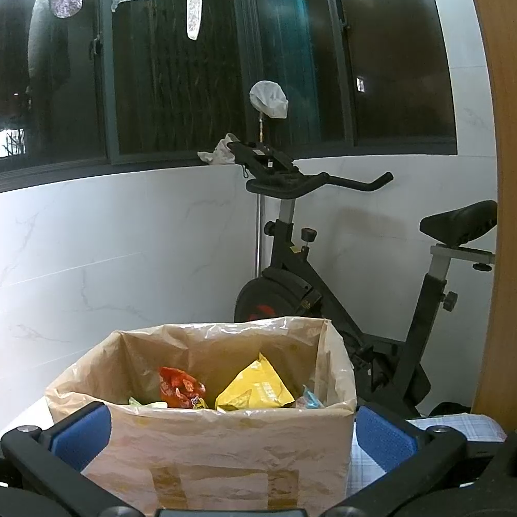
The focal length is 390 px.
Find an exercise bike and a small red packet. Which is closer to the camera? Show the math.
Exercise bike: pixel (391, 377), depth ≈ 117.9 cm
Small red packet: pixel (181, 391), depth ≈ 44.9 cm
Depths: 44.9 < 117.9
Closer: small red packet
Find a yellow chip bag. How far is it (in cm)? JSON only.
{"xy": [259, 386], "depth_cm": 44.1}
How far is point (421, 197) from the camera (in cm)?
116.3
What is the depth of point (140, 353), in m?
0.545
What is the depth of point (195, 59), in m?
1.582
